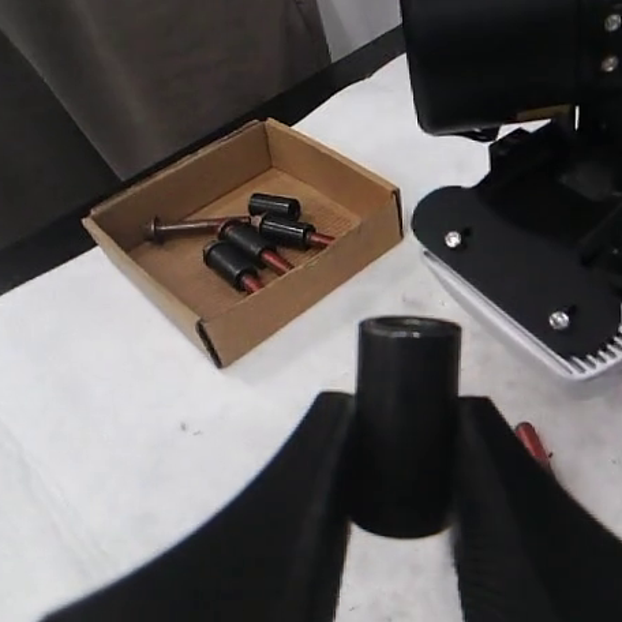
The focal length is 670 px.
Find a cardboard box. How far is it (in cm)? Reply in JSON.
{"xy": [300, 281], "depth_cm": 39.4}
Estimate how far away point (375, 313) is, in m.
0.40
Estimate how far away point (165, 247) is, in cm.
47.4
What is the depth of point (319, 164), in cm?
48.0
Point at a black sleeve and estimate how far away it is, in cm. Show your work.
Location: (407, 424)
Edge pixels: (393, 538), (413, 316)
Size in the image = sqrt((413 - 393)^2 + (538 - 316)^2) = 223 px
Physical size ≈ 3.7 cm
Depth = focal length * physical size / size in the image = 670 * 3.7 / 223 = 11.1 cm
